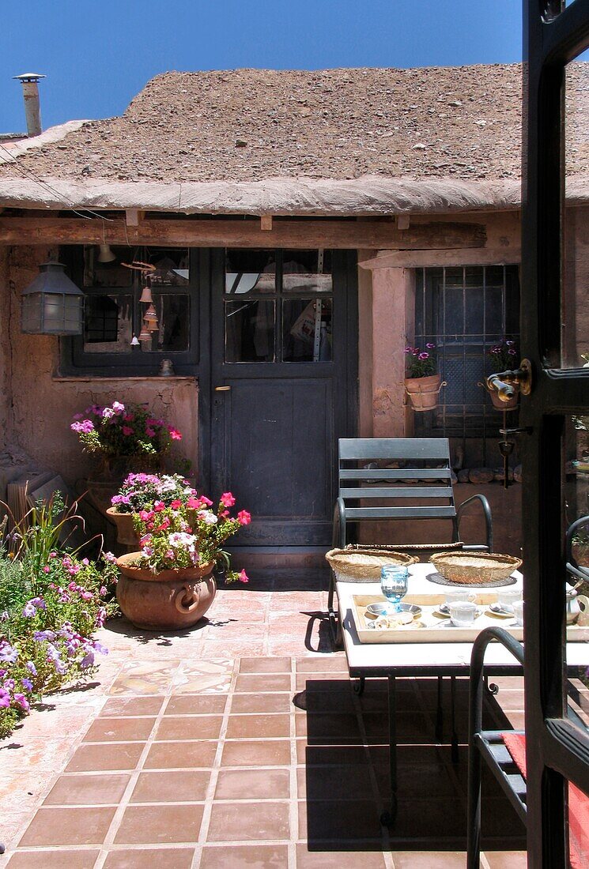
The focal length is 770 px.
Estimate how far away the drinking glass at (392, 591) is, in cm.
314.6
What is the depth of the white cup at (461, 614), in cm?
291.2
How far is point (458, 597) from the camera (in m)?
3.215
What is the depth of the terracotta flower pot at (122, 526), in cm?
532.4
